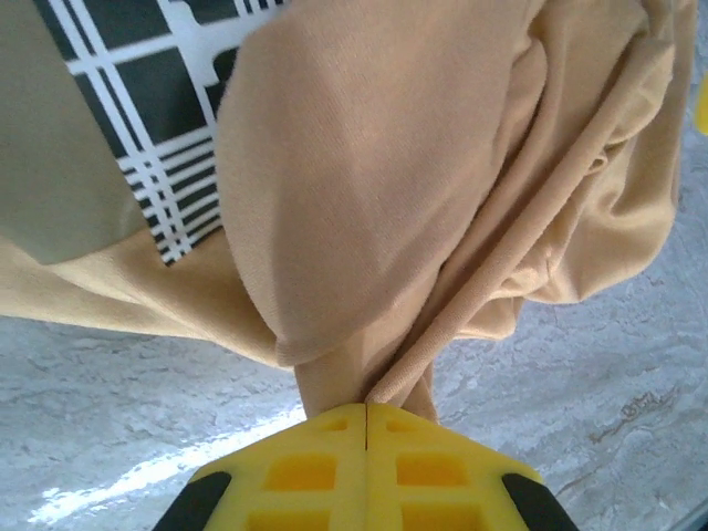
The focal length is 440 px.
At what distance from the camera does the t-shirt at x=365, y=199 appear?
~8.1 centimeters

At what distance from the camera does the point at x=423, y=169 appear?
~8.6 centimeters

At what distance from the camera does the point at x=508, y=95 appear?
~10.2 centimeters

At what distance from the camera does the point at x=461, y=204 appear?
~9.5 centimeters

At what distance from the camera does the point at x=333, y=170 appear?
~7.7 centimeters

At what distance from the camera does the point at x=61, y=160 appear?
~7.9 centimeters

